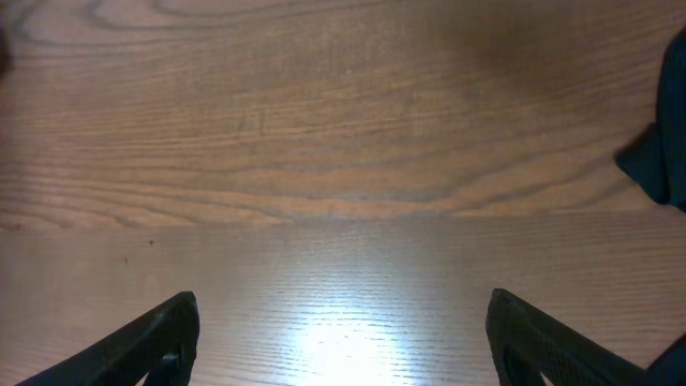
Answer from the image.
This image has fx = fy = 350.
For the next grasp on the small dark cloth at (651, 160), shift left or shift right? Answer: right
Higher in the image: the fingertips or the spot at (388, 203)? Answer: the spot at (388, 203)
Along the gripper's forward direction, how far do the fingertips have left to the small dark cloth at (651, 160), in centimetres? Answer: 16.4
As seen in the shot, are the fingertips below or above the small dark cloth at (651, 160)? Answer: below
